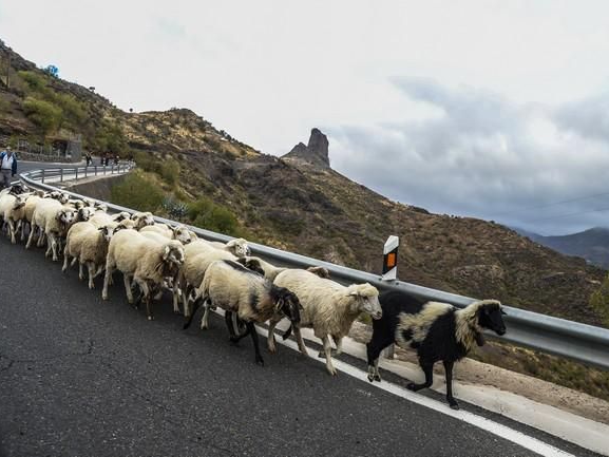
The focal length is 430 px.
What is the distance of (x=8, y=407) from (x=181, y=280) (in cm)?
361

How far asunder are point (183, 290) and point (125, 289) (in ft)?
4.40

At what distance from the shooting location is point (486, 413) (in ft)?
12.9

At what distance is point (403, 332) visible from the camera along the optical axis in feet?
15.3

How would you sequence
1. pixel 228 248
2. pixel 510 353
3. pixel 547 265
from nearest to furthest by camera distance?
pixel 228 248
pixel 510 353
pixel 547 265

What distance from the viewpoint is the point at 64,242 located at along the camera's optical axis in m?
9.44

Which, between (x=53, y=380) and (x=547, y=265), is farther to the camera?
(x=547, y=265)

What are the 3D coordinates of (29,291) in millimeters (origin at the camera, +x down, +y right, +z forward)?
(894, -3879, 6273)

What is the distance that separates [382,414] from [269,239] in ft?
144

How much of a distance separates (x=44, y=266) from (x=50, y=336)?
13.5 ft

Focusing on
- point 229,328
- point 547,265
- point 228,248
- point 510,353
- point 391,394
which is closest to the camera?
point 391,394

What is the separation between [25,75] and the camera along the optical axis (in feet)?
224

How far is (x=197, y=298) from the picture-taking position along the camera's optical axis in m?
5.77

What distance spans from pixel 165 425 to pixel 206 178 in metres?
64.9

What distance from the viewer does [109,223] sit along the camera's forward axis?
7670 mm

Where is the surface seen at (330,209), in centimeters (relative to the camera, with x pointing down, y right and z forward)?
(-343, 484, 7875)

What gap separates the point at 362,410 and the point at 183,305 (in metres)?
3.82

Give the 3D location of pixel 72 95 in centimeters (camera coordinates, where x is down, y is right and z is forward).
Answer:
(-2257, -3936, 7526)

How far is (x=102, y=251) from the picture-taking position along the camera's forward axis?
7.44 meters

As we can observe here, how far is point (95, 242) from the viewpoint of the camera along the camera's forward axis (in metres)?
7.38

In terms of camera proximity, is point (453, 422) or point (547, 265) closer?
point (453, 422)

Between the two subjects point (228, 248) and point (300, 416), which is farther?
point (228, 248)

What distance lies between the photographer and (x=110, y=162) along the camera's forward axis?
52611 millimetres
